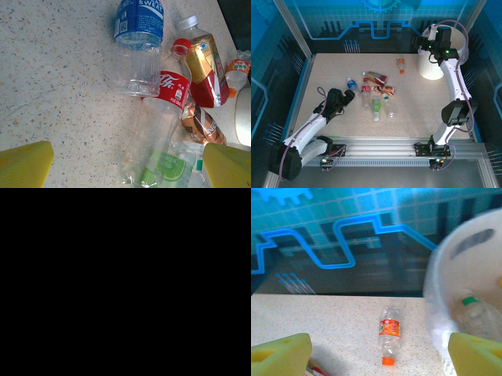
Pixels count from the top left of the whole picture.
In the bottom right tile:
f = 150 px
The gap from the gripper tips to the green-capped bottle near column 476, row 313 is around 0.297 m.
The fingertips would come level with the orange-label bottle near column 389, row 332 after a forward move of 0.237 m.
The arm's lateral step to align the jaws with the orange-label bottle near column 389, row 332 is 0.031 m to the right.
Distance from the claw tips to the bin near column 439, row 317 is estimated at 0.087 m.
